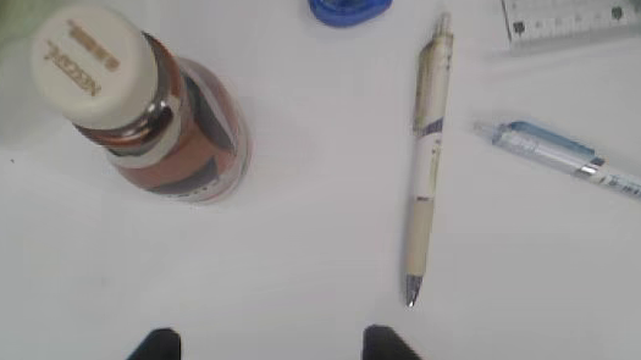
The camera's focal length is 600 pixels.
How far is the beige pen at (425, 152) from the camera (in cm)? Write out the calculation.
Physical span ≈ 14.6 cm
Endpoints: (408, 305), (440, 19)
Apparent span = sqrt((440 - 408)^2 + (305 - 19)^2) = 288 px
Distance from the camera = focal length * physical span / apparent span = 600 * 14.6 / 288 = 30.4 cm
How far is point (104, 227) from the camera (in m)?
0.322
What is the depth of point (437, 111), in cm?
29.9
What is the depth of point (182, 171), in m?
0.226
